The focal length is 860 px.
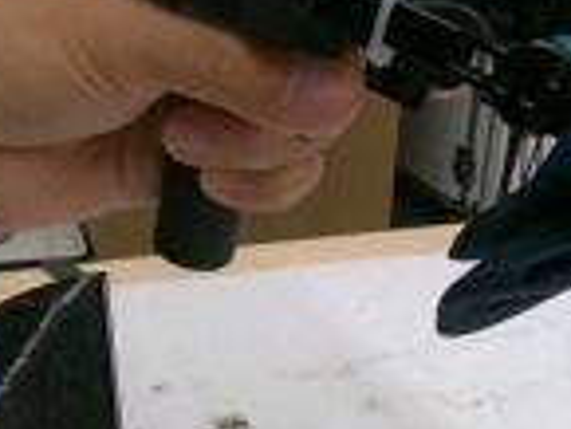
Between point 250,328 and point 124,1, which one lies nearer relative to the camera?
point 124,1

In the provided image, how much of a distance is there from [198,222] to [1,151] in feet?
0.176

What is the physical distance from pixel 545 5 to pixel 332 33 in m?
0.041

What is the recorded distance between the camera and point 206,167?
0.220 meters

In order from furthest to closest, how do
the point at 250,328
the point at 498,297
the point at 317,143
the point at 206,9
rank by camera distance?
the point at 250,328 → the point at 317,143 → the point at 206,9 → the point at 498,297

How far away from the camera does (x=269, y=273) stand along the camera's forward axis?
0.585 meters

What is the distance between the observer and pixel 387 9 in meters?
0.153

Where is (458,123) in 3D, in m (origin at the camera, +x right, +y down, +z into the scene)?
(0.453, -0.233, 2.232)

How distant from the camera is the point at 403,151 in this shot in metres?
2.521

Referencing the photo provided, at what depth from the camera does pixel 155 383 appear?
444 mm

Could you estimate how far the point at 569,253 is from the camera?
0.457ft

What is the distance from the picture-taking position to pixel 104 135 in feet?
0.761

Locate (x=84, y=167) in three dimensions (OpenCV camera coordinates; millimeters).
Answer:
(-53, -12, 232)

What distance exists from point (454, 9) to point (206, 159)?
0.082 metres

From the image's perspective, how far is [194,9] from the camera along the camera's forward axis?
7.22 inches

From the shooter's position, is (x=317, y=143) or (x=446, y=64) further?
(x=317, y=143)

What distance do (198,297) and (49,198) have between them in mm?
320

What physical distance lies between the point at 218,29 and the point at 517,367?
0.347 meters

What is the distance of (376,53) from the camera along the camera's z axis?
0.157 m

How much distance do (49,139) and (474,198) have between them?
2.015 meters

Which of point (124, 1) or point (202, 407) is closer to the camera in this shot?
point (124, 1)

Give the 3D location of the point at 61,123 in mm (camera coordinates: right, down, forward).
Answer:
(-52, -21, 206)

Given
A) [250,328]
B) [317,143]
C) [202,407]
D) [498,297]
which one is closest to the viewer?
[498,297]
